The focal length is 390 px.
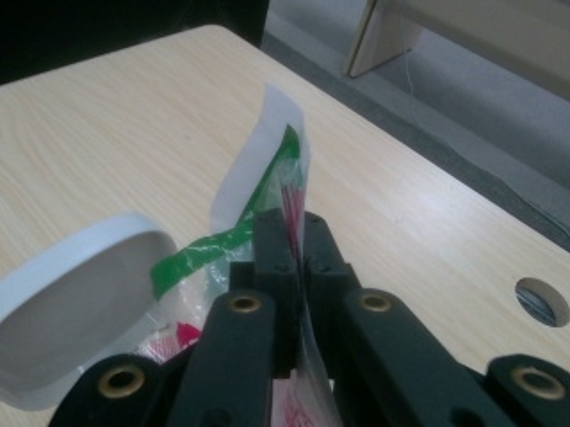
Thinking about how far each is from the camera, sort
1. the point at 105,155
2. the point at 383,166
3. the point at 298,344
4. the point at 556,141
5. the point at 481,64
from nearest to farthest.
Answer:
the point at 298,344 < the point at 105,155 < the point at 383,166 < the point at 556,141 < the point at 481,64

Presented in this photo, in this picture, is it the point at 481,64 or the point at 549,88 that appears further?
the point at 481,64

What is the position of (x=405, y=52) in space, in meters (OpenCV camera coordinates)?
(0.570, -0.772, 1.908)

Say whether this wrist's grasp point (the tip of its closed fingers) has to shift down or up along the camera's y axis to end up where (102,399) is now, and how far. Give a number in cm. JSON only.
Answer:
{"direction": "down", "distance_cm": 1.9}

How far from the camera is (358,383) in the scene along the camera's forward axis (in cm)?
6.3

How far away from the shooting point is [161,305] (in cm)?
17.1

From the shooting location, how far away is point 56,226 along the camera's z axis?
12.23 inches

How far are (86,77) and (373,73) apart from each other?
153.3 centimetres

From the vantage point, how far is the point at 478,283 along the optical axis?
0.37 metres

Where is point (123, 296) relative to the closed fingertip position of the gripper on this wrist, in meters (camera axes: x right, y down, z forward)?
(-0.063, 0.027, 0.038)

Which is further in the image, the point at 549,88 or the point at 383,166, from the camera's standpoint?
the point at 549,88

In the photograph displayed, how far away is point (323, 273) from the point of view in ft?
0.27

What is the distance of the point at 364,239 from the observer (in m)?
0.38

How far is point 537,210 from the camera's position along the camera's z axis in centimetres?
142.6

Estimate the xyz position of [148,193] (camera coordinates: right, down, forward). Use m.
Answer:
(-0.129, -0.019, 0.354)

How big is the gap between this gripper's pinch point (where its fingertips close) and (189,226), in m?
0.24

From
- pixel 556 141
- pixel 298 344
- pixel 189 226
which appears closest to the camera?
pixel 298 344

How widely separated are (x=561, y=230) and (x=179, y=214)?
146.8 centimetres

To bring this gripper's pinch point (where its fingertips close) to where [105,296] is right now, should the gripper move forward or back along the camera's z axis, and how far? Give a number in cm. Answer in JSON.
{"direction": "forward", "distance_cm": 2.7}

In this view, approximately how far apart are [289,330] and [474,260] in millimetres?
357

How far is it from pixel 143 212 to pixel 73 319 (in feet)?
0.71

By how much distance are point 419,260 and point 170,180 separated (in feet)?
0.81

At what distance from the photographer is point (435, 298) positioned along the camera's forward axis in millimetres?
351

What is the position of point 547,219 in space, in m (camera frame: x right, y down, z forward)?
(0.896, 0.021, 1.412)

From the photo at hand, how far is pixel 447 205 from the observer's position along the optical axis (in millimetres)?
429

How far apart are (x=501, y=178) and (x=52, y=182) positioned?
1.53 m

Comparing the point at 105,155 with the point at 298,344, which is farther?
the point at 105,155
